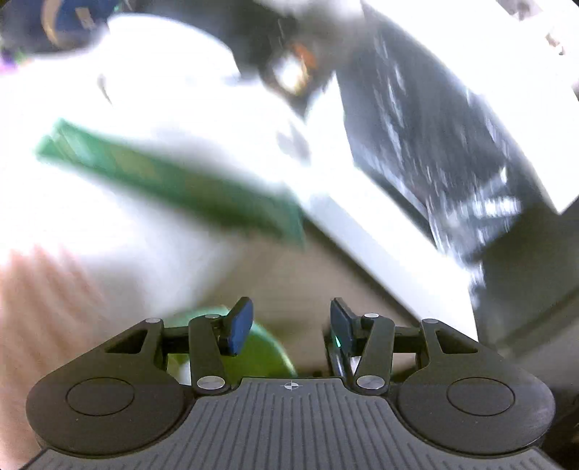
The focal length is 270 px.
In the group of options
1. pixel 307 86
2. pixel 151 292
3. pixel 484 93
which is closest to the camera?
pixel 151 292

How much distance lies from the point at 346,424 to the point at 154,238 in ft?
0.570

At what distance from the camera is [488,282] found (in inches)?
18.71

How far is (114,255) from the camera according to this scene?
150 mm

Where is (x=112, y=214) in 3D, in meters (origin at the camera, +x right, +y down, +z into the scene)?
(-0.128, -0.018, 0.165)

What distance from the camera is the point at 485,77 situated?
29.7 centimetres

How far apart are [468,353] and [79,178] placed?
0.253 m

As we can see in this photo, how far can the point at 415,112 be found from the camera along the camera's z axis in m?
0.404

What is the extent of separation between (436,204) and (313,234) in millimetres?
257

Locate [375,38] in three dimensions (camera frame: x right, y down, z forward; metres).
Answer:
(0.149, -0.352, 0.363)

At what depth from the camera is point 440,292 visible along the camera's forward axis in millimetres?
396

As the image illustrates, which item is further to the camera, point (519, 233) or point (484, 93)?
point (519, 233)

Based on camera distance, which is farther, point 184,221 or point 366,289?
point 366,289

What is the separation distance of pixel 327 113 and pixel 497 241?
431 millimetres

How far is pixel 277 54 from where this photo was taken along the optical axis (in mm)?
422

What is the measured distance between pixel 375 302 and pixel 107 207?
1.378ft

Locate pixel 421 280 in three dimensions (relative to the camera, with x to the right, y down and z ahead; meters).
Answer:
(0.204, 0.064, 0.385)

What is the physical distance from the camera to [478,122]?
0.352 m

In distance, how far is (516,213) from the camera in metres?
0.406

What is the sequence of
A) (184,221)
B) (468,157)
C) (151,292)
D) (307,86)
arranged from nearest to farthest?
(151,292) → (184,221) → (468,157) → (307,86)

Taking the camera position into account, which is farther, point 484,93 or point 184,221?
point 484,93

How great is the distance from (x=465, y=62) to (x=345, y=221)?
0.344 meters

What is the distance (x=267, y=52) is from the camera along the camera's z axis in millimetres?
385
